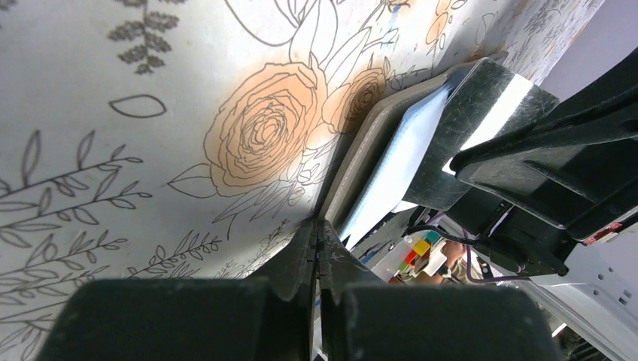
Under 600 mm from the camera, the surface at (524, 234)? Reply YES or NO.
Answer: YES
What is the distance between the camera and the surface at (320, 221)?
Answer: 139 mm
Give me the depth of the surface at (71, 216).
Answer: 59 mm
Tell me the distance from the viewpoint to the surface at (286, 207).
Answer: 122 mm
I want to know how far the surface at (387, 276) is from the camera.
Answer: 720 mm
How far does the surface at (387, 276) sit from the surface at (524, 234)?
Answer: 395 mm
If I'm looking through this camera, how far away is the surface at (584, 162)?
Answer: 175 mm
